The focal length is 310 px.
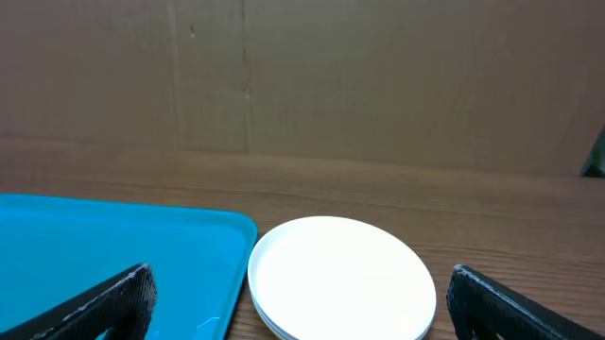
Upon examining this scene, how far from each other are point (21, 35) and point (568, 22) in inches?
40.08

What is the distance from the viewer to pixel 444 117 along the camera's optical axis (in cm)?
59.3

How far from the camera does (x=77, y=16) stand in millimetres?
590

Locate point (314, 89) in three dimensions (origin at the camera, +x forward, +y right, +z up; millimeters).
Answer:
(600, 28, 155)

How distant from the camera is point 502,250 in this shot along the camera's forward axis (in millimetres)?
392

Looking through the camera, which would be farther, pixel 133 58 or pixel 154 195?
pixel 133 58

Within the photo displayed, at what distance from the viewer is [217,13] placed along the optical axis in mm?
563

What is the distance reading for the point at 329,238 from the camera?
381mm

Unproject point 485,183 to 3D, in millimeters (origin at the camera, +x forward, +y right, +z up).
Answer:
(563, 343, -28)

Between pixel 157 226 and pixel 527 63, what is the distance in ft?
2.19

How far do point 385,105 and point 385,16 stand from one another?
157mm

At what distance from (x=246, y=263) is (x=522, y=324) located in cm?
30.9

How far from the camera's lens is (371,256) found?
36.1cm

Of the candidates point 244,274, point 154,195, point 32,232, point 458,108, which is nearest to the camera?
point 244,274

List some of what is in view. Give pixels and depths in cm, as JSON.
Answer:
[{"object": "plates", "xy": [341, 273], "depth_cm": 34.1}]

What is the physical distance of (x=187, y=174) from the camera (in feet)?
1.83

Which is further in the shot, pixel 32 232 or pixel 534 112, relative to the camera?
pixel 534 112

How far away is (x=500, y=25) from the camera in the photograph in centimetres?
52.0
